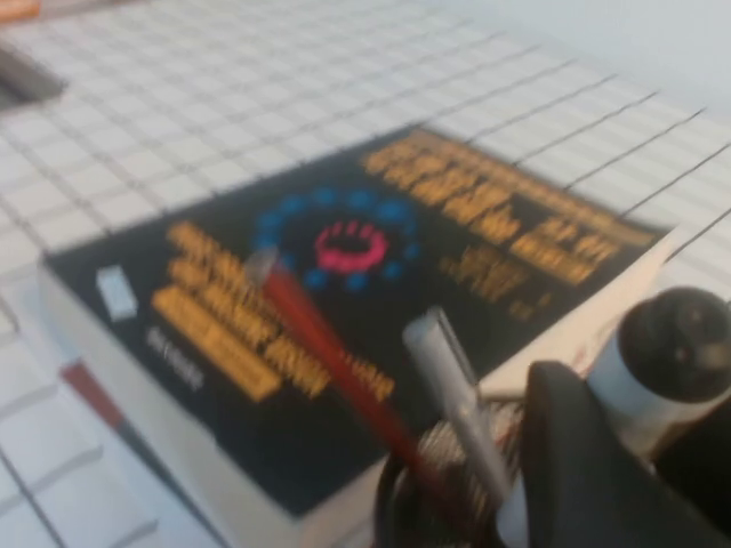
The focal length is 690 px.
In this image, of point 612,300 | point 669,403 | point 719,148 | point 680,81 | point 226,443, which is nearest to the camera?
point 669,403

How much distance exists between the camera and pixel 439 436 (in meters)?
0.247

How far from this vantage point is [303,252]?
0.340 meters

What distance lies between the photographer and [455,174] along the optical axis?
0.413 metres

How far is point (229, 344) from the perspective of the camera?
0.938 ft

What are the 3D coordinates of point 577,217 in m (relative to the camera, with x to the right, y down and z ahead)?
(0.122, -0.036, 0.382)

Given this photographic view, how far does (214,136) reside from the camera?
56.1cm

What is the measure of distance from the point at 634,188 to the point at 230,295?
0.364 metres

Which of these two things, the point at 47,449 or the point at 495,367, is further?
the point at 47,449

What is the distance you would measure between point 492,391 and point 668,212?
11.92 inches

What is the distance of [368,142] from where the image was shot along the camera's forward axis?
1.449 ft

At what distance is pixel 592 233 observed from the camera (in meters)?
0.371

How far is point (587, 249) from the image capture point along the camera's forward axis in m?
0.358

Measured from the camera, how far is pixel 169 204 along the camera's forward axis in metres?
0.477

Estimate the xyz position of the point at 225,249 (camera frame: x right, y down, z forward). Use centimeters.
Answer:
(-6.4, -1.6, 33.7)

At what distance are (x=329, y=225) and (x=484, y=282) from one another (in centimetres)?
8.7

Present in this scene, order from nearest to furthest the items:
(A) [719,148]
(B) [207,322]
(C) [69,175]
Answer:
1. (B) [207,322]
2. (C) [69,175]
3. (A) [719,148]

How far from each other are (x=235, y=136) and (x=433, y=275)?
292 mm

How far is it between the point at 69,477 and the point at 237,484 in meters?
0.101

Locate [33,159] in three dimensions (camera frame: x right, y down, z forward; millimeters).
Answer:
(-238, -91, 513)

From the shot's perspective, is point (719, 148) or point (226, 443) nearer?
point (226, 443)

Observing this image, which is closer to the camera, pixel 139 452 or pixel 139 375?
pixel 139 375

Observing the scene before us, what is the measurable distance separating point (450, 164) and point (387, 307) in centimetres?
14.5
